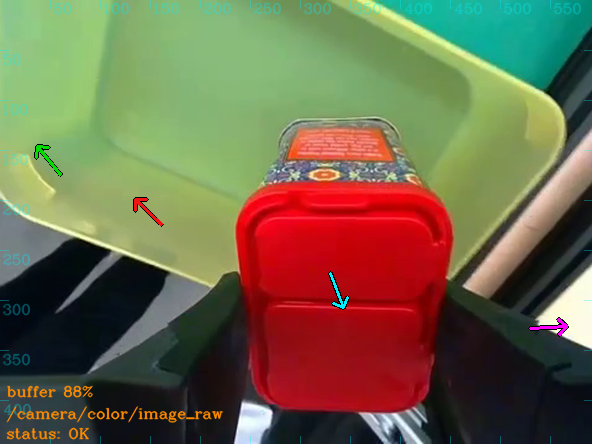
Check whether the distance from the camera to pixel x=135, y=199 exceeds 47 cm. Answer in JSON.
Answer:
{"answer": false}
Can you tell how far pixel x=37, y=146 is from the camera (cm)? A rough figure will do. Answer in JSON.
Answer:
{"answer_cm": 18}
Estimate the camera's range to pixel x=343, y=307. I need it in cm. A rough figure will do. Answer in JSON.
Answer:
{"answer_cm": 9}
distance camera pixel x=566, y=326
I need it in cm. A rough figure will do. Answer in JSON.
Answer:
{"answer_cm": 25}
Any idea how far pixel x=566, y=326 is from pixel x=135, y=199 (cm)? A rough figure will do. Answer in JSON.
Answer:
{"answer_cm": 27}
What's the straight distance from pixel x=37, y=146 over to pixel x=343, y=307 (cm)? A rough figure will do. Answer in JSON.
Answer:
{"answer_cm": 16}
